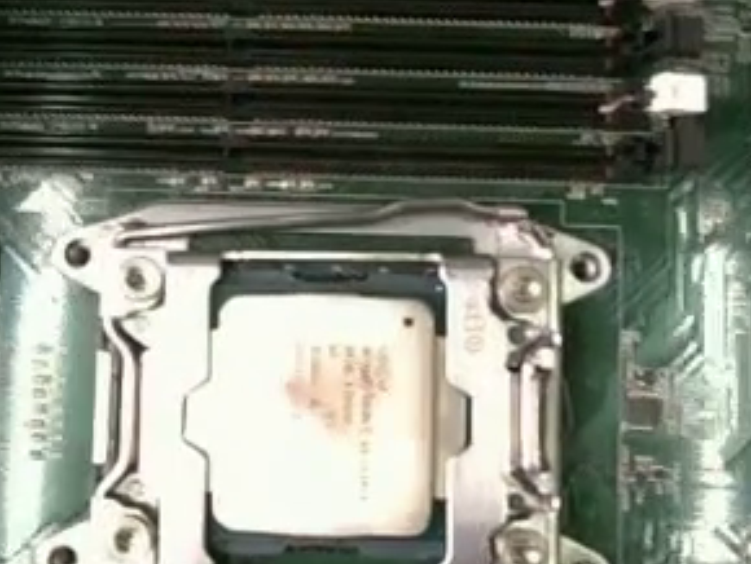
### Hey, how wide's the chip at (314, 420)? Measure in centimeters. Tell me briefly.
Side to side, the width of the chip at (314, 420) is about 4.3 cm.

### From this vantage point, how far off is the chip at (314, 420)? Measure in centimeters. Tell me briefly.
The distance between the lens and the chip at (314, 420) is 18.1 cm.

